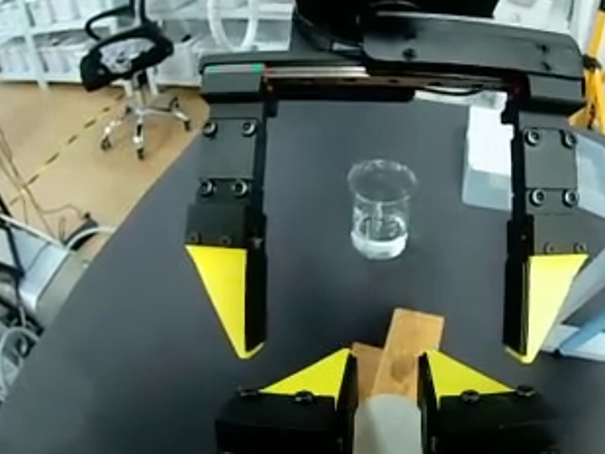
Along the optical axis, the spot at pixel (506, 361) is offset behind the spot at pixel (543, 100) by 8.3 in.
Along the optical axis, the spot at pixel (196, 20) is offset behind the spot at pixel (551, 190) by 82.2 in.
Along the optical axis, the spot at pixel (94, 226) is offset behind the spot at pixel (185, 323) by 48.7 in.
